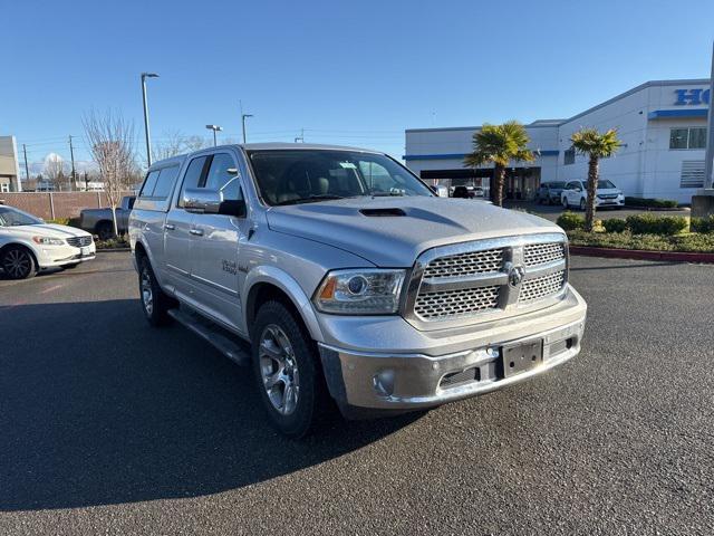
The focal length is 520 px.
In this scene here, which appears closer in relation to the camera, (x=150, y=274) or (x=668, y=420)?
(x=668, y=420)

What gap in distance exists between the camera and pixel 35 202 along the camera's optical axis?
29.3m

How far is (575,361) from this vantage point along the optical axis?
4.70m

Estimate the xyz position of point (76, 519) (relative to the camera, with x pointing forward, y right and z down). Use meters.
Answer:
(2.67, -1.44, 1.29)

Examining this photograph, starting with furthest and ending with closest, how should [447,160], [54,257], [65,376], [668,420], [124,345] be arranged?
[447,160] > [54,257] > [124,345] > [65,376] > [668,420]

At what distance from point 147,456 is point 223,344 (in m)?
1.12

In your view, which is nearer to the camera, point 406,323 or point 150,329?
point 406,323

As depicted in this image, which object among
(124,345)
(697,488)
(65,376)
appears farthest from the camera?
(124,345)

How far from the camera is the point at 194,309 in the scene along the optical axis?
4.99 meters

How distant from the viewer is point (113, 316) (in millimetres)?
7145

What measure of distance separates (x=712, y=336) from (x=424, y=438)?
3764mm

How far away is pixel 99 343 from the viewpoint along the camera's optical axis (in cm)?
583

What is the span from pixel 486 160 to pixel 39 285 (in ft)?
53.4

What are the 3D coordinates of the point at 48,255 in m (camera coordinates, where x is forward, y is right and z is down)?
(10.99, -6.51, -0.27)

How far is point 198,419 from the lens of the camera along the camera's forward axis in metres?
3.80

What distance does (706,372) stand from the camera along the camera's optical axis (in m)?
4.35

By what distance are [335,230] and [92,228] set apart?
669 inches

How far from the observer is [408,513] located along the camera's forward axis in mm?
2643

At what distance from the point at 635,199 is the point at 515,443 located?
30.7 metres

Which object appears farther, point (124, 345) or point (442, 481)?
point (124, 345)

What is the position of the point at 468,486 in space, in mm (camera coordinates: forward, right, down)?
(2865, 610, 1199)

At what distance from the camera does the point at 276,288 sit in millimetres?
3430

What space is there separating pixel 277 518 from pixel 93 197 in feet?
112
